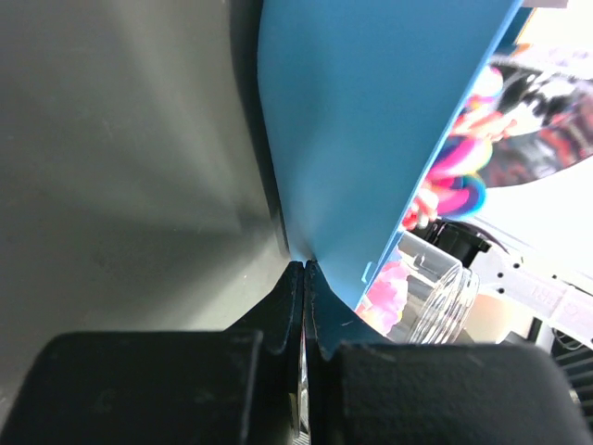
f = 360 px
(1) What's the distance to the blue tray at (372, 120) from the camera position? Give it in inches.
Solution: 2.8 inches
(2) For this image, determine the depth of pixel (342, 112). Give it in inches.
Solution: 2.9 inches
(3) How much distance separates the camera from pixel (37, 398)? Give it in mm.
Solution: 31 millimeters
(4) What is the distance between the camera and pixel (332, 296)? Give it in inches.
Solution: 4.0 inches
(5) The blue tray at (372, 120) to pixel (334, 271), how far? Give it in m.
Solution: 0.069 meters
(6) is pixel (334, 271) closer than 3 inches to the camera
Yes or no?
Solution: no
